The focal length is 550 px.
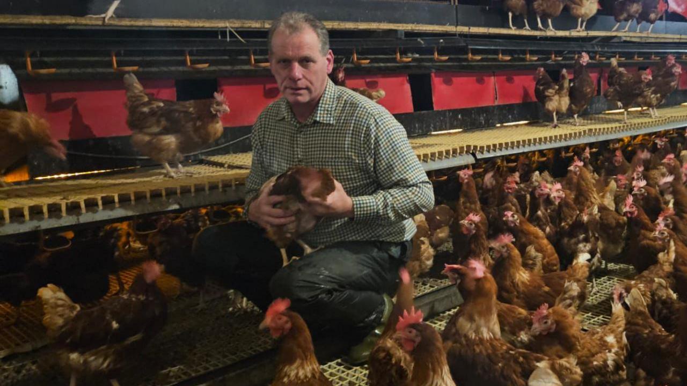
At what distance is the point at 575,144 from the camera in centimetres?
500

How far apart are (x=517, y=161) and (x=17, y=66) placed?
4.39 metres

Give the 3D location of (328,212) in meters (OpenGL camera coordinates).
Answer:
(-0.06, -0.08, -2.15)

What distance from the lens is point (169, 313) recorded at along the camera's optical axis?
3229mm

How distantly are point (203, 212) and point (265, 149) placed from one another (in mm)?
1246

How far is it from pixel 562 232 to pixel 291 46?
249 cm

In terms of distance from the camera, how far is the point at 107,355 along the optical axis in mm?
2283

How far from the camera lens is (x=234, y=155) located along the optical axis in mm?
3922

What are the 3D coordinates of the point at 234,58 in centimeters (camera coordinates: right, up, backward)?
(-77, 96, -388)

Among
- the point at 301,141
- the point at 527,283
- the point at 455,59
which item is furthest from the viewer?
the point at 455,59

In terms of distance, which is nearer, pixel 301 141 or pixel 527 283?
pixel 301 141

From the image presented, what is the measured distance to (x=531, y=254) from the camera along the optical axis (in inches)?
133

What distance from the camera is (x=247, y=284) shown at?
2750mm

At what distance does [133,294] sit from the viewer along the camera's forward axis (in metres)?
2.47

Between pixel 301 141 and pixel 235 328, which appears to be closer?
pixel 301 141

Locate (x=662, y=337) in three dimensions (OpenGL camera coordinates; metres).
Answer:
(1.38, -0.63, -2.36)

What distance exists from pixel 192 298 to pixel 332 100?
1744 mm

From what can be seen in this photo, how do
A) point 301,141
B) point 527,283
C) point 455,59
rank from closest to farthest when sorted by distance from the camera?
point 301,141, point 527,283, point 455,59

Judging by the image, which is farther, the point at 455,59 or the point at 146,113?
the point at 455,59

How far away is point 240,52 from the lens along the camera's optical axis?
390 cm

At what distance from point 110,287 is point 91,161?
789 millimetres

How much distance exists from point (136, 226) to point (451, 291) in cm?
201

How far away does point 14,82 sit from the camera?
3.07m
